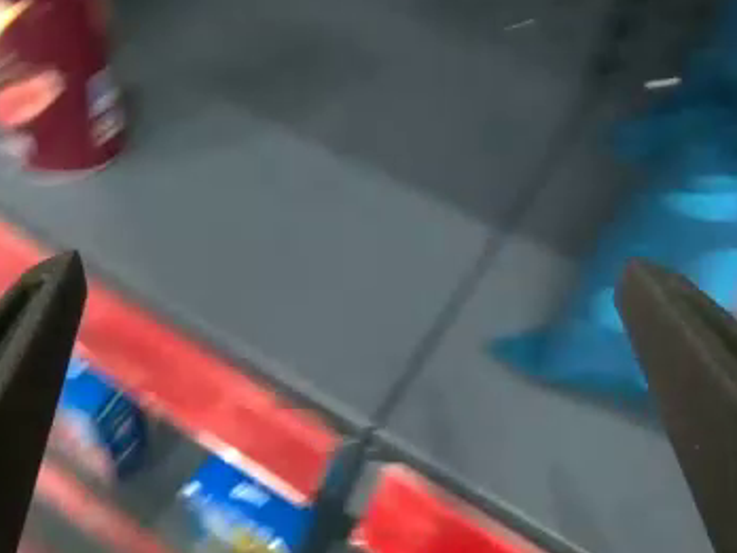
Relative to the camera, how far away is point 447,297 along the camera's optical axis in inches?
12.71

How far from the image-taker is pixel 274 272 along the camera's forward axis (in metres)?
0.320

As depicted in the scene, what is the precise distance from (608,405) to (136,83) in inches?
11.73

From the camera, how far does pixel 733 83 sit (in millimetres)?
247

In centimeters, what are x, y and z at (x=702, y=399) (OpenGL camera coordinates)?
(4.7, -1.7, -10.1)

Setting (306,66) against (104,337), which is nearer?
(104,337)

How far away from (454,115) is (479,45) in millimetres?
70

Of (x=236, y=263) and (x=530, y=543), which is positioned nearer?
(x=530, y=543)

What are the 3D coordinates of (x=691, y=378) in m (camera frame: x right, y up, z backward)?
(0.046, -0.015, -0.104)

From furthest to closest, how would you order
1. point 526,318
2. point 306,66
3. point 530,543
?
point 306,66 > point 526,318 > point 530,543

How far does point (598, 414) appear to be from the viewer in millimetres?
294

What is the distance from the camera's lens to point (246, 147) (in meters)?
0.367

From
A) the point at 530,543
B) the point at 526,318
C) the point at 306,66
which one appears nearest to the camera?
the point at 530,543

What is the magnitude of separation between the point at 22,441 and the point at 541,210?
1.009ft

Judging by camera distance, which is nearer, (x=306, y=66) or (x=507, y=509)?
(x=507, y=509)

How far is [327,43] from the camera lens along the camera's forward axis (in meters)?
0.428

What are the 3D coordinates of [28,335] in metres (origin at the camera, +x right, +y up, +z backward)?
(-0.048, -0.008, -0.094)

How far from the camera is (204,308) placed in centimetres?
30.3

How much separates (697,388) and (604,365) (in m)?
0.172

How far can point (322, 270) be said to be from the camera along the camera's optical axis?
32.4cm

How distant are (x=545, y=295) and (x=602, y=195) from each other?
0.250 ft

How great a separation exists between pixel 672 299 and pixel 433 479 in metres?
0.179

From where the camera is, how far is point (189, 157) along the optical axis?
0.358 metres
